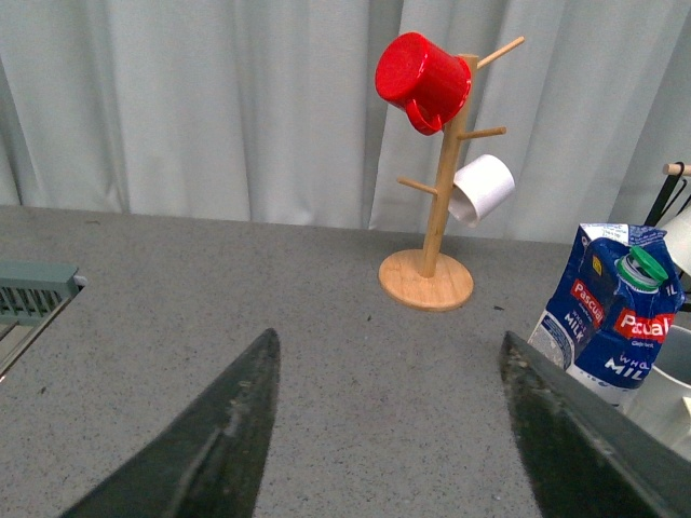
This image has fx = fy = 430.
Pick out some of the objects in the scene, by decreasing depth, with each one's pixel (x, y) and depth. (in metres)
- wooden mug tree: [425, 278]; 0.590 m
- gray plastic crate: [29, 291]; 0.557 m
- white mug: [677, 239]; 0.522 m
- white mug: [481, 186]; 0.516 m
- red mug: [431, 84]; 0.402 m
- white mug: [661, 406]; 0.364 m
- blue milk carton: [619, 294]; 0.295 m

